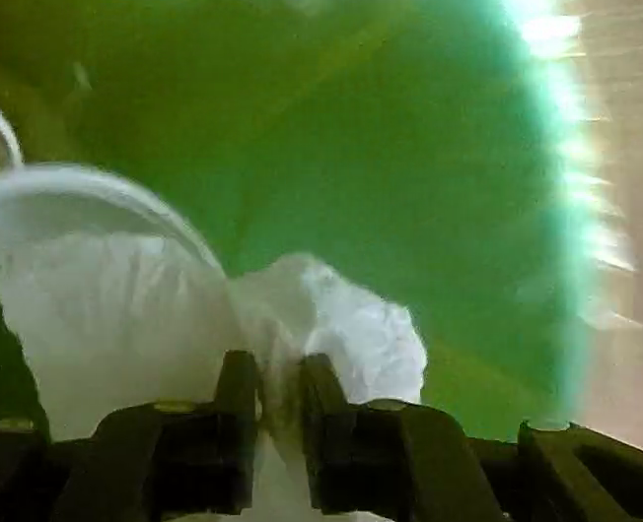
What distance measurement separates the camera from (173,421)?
0.101m

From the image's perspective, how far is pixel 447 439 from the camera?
96 mm

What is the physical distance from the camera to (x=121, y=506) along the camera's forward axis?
0.074 m

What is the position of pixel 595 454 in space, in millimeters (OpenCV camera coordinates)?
(35, 25, 87)

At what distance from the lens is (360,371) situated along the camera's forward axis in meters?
0.144

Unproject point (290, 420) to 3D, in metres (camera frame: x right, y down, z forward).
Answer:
(-0.005, 0.029, 0.134)

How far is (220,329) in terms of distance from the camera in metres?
0.141

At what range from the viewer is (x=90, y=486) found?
77mm

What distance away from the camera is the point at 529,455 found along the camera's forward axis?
9.2 cm

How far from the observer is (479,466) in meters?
0.087

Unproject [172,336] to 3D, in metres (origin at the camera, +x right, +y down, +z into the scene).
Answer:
(-0.029, 0.015, 0.140)

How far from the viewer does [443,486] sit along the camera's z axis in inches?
3.24
